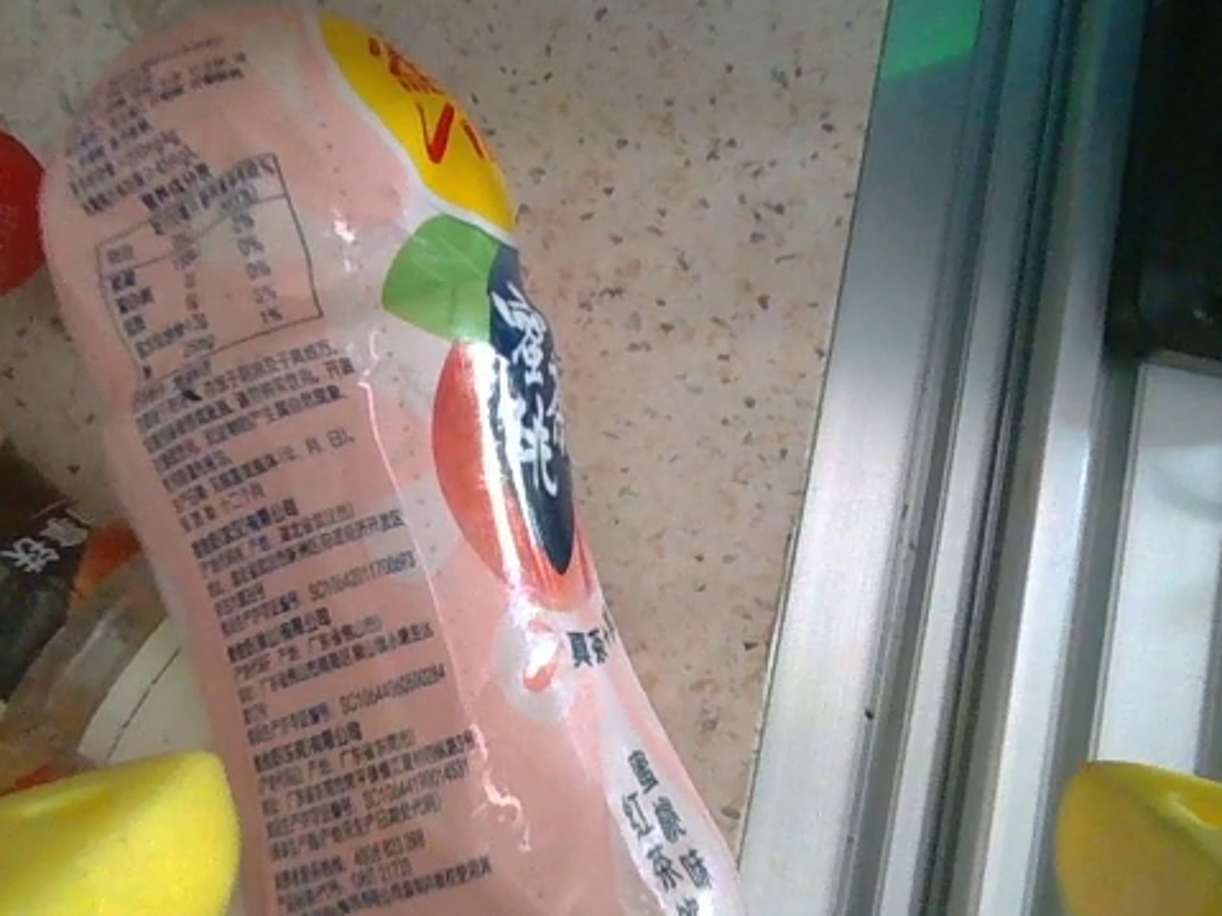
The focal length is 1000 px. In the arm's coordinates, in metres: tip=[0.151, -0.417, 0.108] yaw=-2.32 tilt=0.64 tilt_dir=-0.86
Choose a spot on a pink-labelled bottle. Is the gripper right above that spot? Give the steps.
Pink-labelled bottle: at (488, 871)
Where the gripper would land: (619, 754)
Error right in the picture ≈ -0.017 m
Error up in the picture ≈ -0.013 m
Picture right, in the arm's axes = (cos(yaw), sin(yaw)) = (cos(-2.32), sin(-2.32)) = (-0.681, -0.732)
Picture up, in the arm's axes = (-sin(yaw), cos(yaw)) = (0.732, -0.681)
Move = error right × picture right + error up × picture up = -0.017 × (-0.681, -0.732) + (-0.013) × (0.732, -0.681) = (0.002, 0.021) m
Goal = tip + move = (0.151, -0.417) + (0.002, 0.021) = (0.153, -0.396) m
Length of the move = √(0.002² + 0.021²) = 0.021 m
Lined up (within 0.02 m)? 0.021 ≥ 0.02, so no
